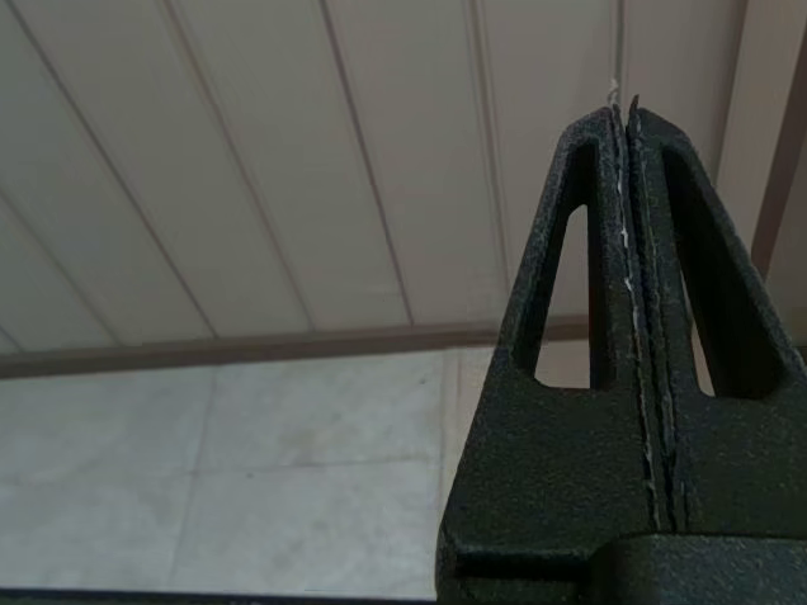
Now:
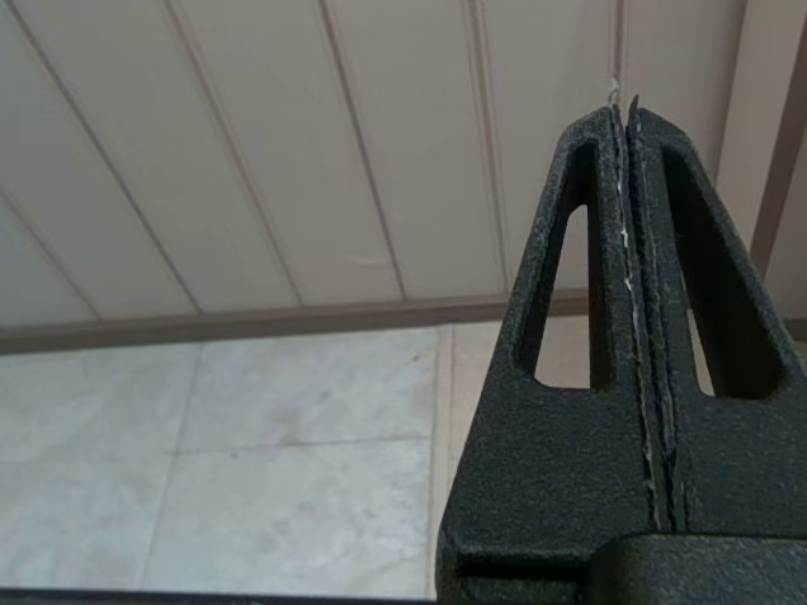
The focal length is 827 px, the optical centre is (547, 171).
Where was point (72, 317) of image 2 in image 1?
[93, 341]
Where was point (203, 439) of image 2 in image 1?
[221, 460]
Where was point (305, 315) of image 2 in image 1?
[316, 339]
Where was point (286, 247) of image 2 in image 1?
[299, 277]
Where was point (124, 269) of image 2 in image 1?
[145, 297]
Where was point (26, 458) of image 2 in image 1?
[51, 478]
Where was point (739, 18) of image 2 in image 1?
[730, 71]
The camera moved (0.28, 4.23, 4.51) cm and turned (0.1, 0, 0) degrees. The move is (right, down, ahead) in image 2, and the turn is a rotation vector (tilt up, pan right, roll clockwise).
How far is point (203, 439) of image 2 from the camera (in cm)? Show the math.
Same point in image 1: (221, 460)
Lens distortion: small
Without the rotation = (221, 460) rotated by (-0.1, 0, 0) degrees = (221, 462)
Shift in y = 462 - 439 = 23 px
Pixels from centre = 462 - 171 = 291 px
Depth = (focal length × move down - pixels from centre × move ahead) / shift = (827 × 4.23 - 291 × 4.51) / 23 = (3498.21 - 1312.41) / 23 = 2185.8 / 23 = 95.0 cm
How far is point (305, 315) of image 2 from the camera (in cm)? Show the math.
Same point in image 1: (316, 339)
Lens distortion: small
Without the rotation = (316, 339) rotated by (-0.1, 0, 0) degrees = (316, 341)
Shift in y = 341 - 315 = 26 px
Pixels from centre = 341 - 171 = 170 px
Depth = (focal length × move down - pixels from centre × move ahead) / shift = (827 × 4.23 - 170 × 4.51) / 26 = (3498.21 - 766.7) / 26 = 2731.51 / 26 = 105.1 cm
